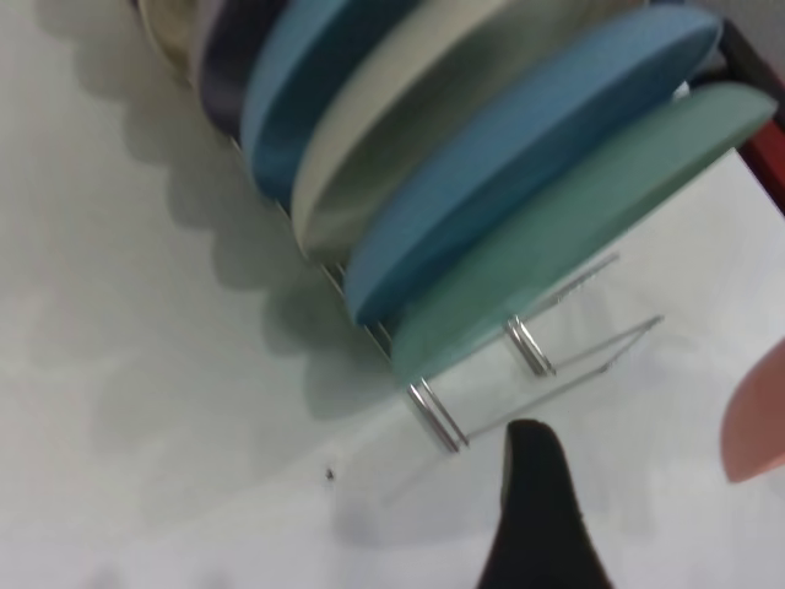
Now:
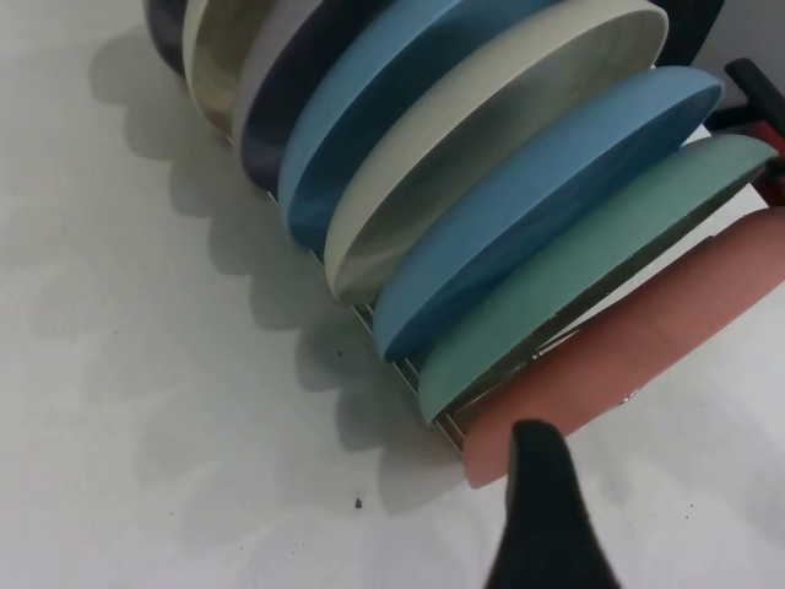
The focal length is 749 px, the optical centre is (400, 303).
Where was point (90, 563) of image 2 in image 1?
[36, 539]
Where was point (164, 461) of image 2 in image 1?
[118, 430]
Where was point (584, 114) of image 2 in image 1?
[572, 54]
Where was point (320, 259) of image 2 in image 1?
[287, 212]
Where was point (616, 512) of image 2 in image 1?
[596, 479]
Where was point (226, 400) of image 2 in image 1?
[185, 365]
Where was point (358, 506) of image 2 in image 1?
[329, 477]
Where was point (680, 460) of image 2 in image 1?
[662, 426]
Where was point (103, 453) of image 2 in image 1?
[50, 422]
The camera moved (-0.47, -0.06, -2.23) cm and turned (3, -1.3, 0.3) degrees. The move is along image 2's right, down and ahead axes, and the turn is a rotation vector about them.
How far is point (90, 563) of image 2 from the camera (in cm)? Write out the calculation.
Same point in image 1: (36, 539)
Lens distortion: small
Corrected for the turn = (36, 539) rotated by (-3, 1.3, -0.3) degrees = (52, 582)
Shift in x = 52 − 90 = -38 px
Pixels from centre = 52 − 400 = -348 px
Depth = (focal length × move right − pixels from centre × move ahead) ÷ shift = (749 × (-0.47) − (-348) × (-2.23)) ÷ (-38) = (-352.03 − 776.04) ÷ (-38) = -1128.07 ÷ (-38) = 29.7 cm
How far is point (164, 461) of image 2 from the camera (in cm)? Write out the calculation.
Same point in image 1: (118, 430)
Lens distortion: small
Corrected for the turn = (118, 430) rotated by (-3, 1.3, -0.3) degrees = (135, 471)
Shift in x = 135 − 164 = -29 px
Pixels from centre = 135 − 400 = -265 px
Depth = (focal length × move right − pixels from centre × move ahead) ÷ shift = (749 × (-0.47) − (-265) × (-2.23)) ÷ (-29) = (-352.03 − 590.95) ÷ (-29) = -942.98 ÷ (-29) = 32.5 cm
